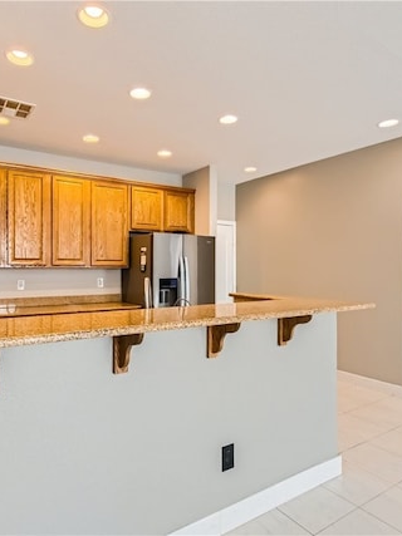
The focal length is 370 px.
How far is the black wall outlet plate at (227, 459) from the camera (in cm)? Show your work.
Edge pixels: (227, 444), (228, 470)
Physical size ≈ 13.7 cm
Size in pixels = √((228 − 227)² + (470 − 444)²) = 26 px
Distance from the camera = focal length × physical size ÷ size in pixels = 370 × 13.7 ÷ 26 = 195.0 cm
